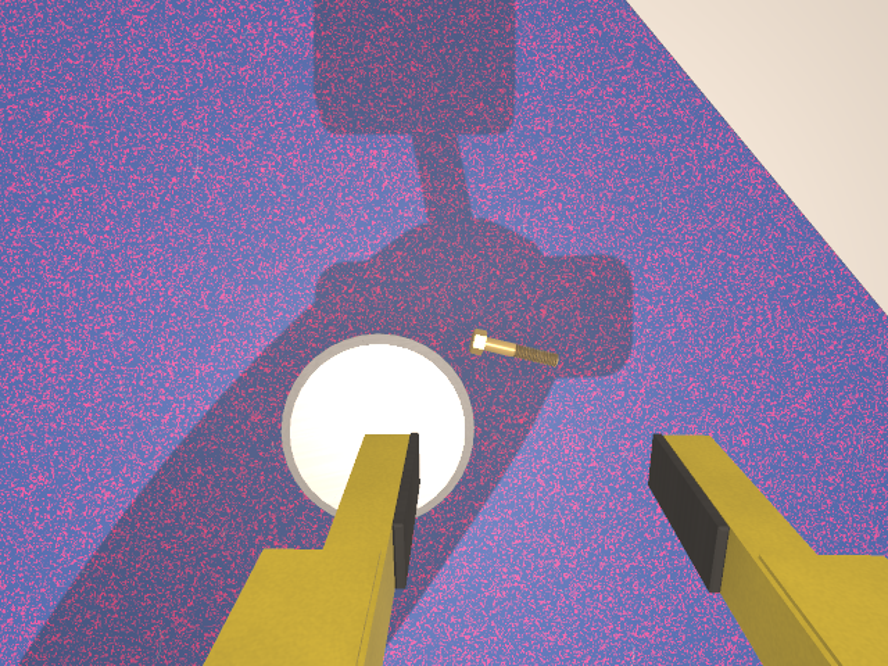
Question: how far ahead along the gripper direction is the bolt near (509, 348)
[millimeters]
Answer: 164 millimeters from the fingertips.

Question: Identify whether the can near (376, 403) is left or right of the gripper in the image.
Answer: Left!

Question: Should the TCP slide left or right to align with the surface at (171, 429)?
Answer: Left.

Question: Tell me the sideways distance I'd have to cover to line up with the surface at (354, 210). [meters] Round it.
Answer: That's 0.08 meters to the left.

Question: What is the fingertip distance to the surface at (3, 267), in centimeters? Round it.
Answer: About 32 centimeters straight-line.

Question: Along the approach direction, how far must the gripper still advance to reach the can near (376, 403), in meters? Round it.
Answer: 0.06 meters or so.

